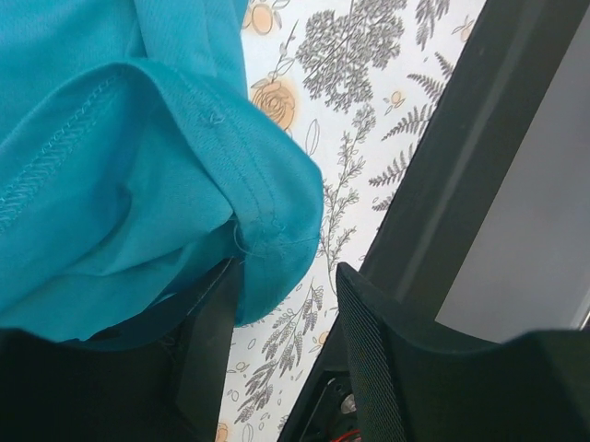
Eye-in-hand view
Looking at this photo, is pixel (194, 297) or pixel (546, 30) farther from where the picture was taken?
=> Pixel (546, 30).
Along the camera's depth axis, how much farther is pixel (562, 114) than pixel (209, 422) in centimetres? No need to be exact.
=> 25 cm.
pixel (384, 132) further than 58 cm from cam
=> No.
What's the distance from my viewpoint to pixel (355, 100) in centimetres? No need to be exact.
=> 22 cm.
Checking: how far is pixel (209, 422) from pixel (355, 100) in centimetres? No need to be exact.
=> 18 cm.
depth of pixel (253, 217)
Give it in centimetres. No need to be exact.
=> 14 cm.
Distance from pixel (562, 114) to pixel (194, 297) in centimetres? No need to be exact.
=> 41 cm.
